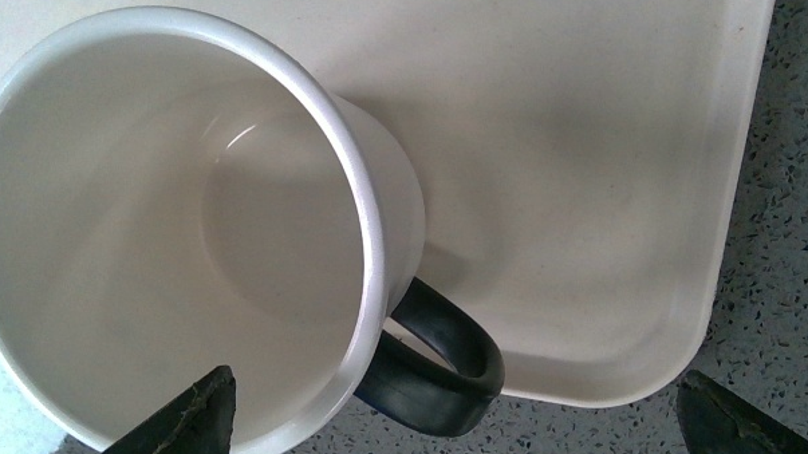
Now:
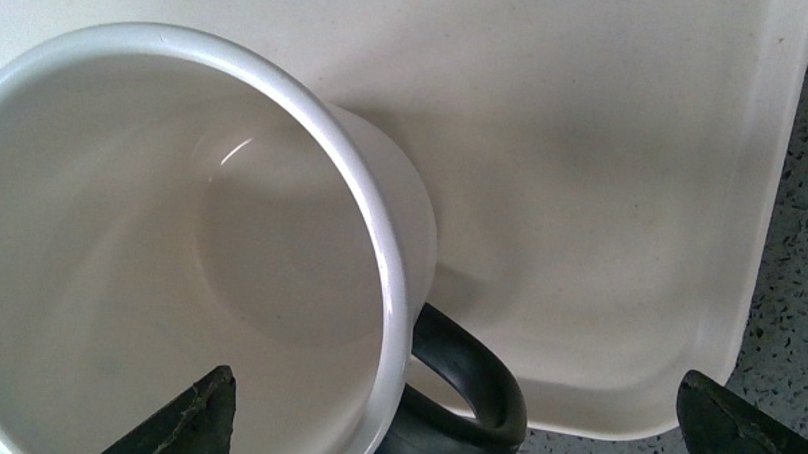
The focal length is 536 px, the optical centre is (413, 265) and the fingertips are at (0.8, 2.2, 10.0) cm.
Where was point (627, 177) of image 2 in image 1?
[603, 159]
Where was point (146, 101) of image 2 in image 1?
[157, 80]
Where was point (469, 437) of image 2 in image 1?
[449, 383]
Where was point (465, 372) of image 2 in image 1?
[450, 340]
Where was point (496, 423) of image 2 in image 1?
[475, 375]
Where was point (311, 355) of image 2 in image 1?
[307, 330]
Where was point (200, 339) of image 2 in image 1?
[204, 313]
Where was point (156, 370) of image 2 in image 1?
[163, 334]
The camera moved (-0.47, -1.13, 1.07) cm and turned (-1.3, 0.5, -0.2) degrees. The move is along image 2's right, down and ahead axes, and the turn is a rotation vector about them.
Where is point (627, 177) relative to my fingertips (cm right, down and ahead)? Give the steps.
Same point in image 1: (603, 159)
Lens distortion: small
With the camera's turn undone = (603, 159) rotated by (1.3, -0.5, 0.2) degrees = (599, 147)
Parallax in y = 147 - 177 = -30 px
Pixels from centre = 147 - 265 = -118 px
Depth = (focal length * move down - pixels from centre * move ahead) / parallax = (536 * (-1.13) - (-118) * 1.07) / (-30) = (-605.68 - (-126.26)) / (-30) = -479.42 / (-30) = 16.0 cm
Right of the camera = (x - centre x) * depth / focal length = (627 - 413) * 16.0 / 536 = 6.4 cm
Down from the camera = (y - centre y) * depth / focal length = (177 - 265) * 16.0 / 536 = -2.6 cm
Offset = (right, down, depth) - fingertips = (6.4, -2.6, 16.0) - (0.8, 2.2, 10.0) = (5.6, -4.8, 6.0) cm
If I closed now, would that point be between the fingertips? no
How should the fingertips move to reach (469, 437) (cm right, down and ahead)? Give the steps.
Same point in image 1: (449, 383)
Lens distortion: small
With the camera's turn undone = (449, 383) rotated by (1.3, -0.5, 0.2) degrees = (444, 370)
Parallax in y = 370 - 437 = -67 px
Pixels from centre = 370 - 265 = 105 px
Depth = (focal length * move down - pixels from centre * move ahead) / parallax = (536 * (-1.13) - 105 * 1.07) / (-67) = (-605.68 - 112.35) / (-67) = -718.03 / (-67) = 10.7 cm
Right of the camera = (x - centre x) * depth / focal length = (469 - 413) * 10.7 / 536 = 1.1 cm
Down from the camera = (y - centre y) * depth / focal length = (437 - 265) * 10.7 / 536 = 3.4 cm
Offset = (right, down, depth) - fingertips = (1.1, 3.4, 10.7) - (0.8, 2.2, 10.0) = (0.3, 1.2, 0.7) cm
If I closed now, would that point be between the fingertips? maybe
